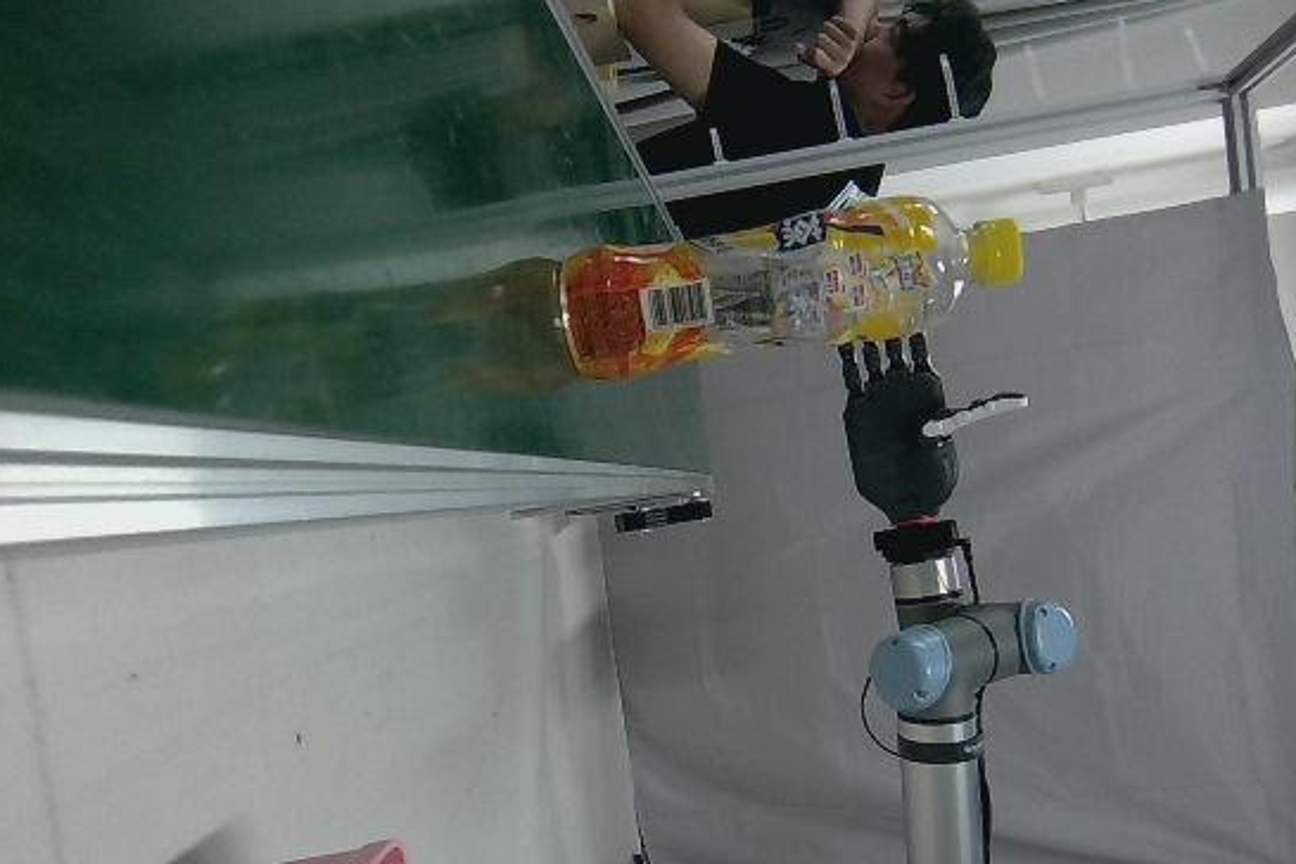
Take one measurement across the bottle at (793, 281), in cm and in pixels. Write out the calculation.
Physical span ~ 6.2 cm
Edges: (783, 222), (803, 340)
Span in pixels = sqrt((803 - 783)**2 + (340 - 222)**2) = 120 px
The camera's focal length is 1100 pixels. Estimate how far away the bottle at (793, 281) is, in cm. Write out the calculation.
Depth = focal length * physical span / span in pixels = 1100 * 6.2 / 120 = 56.8 cm
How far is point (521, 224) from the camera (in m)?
0.468
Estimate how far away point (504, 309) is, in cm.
42.5
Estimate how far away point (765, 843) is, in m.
1.591
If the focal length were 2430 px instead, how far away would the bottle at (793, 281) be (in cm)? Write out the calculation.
Depth = focal length * physical span / span in pixels = 2430 * 6.2 / 120 = 125.5 cm
